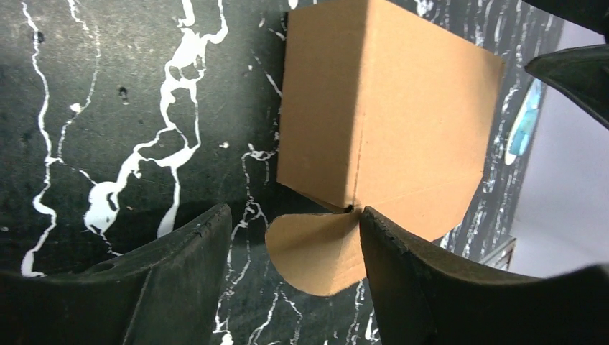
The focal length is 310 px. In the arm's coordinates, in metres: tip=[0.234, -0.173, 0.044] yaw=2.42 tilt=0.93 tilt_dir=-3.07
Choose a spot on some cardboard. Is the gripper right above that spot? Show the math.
Cardboard: at (392, 83)
Spot straight below the gripper: (294, 212)
Offset right in the image ≈ 0.040 m
Offset up in the image ≈ 0.061 m
Image right, in the arm's axes = (cos(yaw), sin(yaw)) = (cos(2.42), sin(2.42)) = (-0.751, 0.661)
Image up, in the arm's axes = (-sin(yaw), cos(yaw)) = (-0.661, -0.751)
Move = offset right · image right + offset up · image up = 0.040 · (-0.751, 0.661) + 0.061 · (-0.661, -0.751) = (-0.070, -0.019) m
Target = tip + move = (0.234, -0.173) + (-0.070, -0.019) = (0.164, -0.192) m
Length of the move = √((-0.070)² + (-0.019)²) = 0.073 m
Lined up (within 0.02 m)? 0.073 ≥ 0.02, so no
